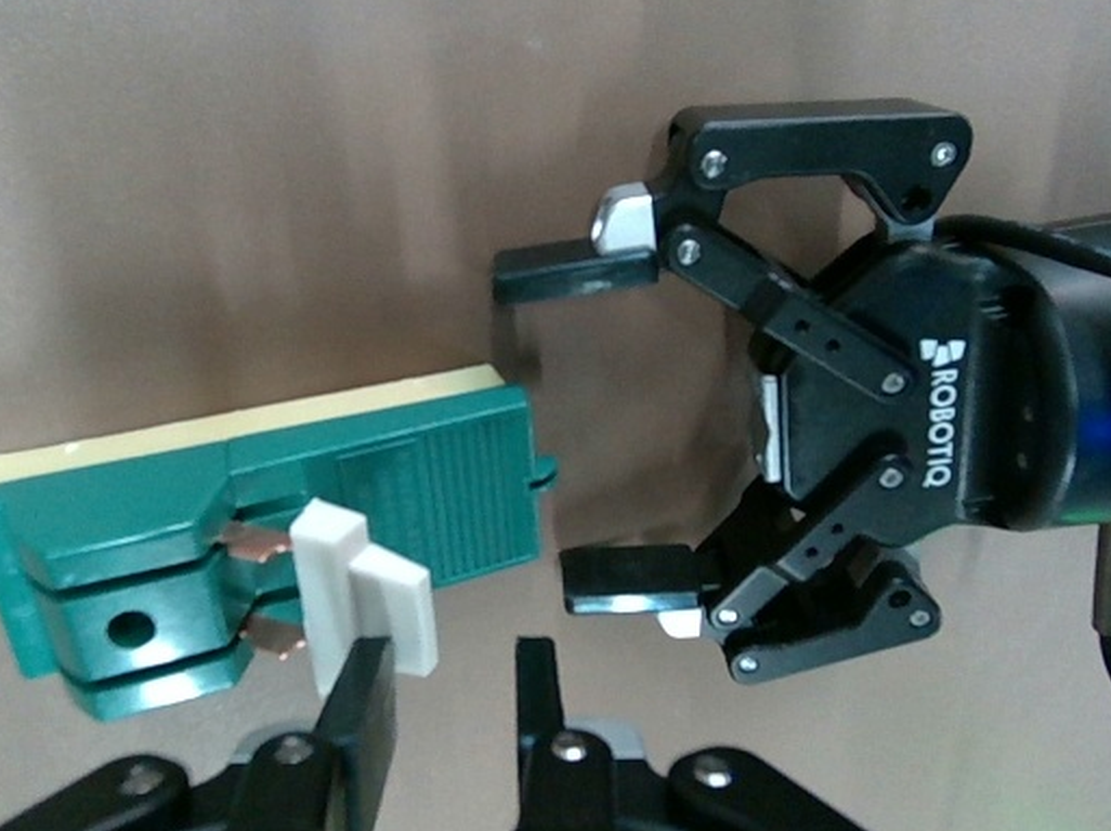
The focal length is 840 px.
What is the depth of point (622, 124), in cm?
20.4
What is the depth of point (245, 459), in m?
0.176
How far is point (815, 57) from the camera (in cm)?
21.5
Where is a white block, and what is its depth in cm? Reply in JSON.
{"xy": [390, 587], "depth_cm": 15.5}
